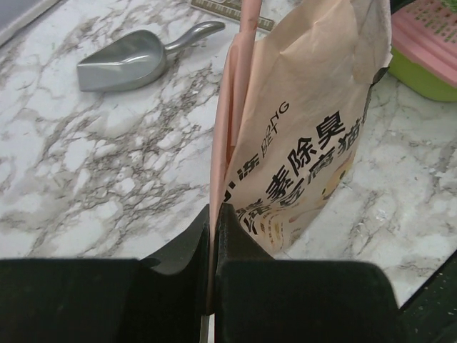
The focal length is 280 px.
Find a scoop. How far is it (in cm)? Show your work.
Location: (132, 62)
Edges: (79, 88), (213, 21)
Apparent span = sqrt((213 - 79)**2 + (88 - 21)**2) = 150 px
Real span ~ 22.0 cm
Depth = focal length * real span / apparent span = 280 * 22.0 / 150 = 41.1 cm
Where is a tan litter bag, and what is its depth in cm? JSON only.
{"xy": [315, 67], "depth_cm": 13.9}
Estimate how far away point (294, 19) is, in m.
0.128
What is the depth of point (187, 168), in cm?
40.0
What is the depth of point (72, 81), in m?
0.454
